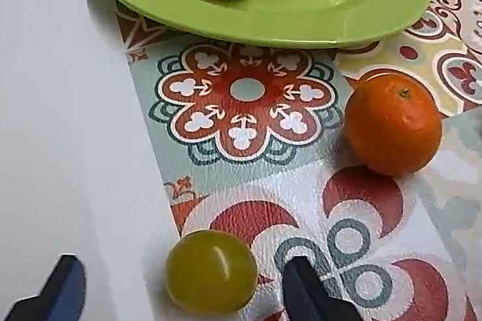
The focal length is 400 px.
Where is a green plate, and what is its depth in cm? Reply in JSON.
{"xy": [366, 0], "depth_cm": 19.5}
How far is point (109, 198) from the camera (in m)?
0.15
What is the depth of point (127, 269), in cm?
13.9
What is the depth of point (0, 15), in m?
0.23
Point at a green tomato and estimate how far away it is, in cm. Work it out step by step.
Position in the image: (211, 269)
Endpoints: (166, 273), (256, 273)
Size in pixels = 256 - 166 = 90 px
Actual size ≈ 2.8 cm
Distance = focal length * actual size / size in pixels = 400 * 2.8 / 90 = 12.4 cm
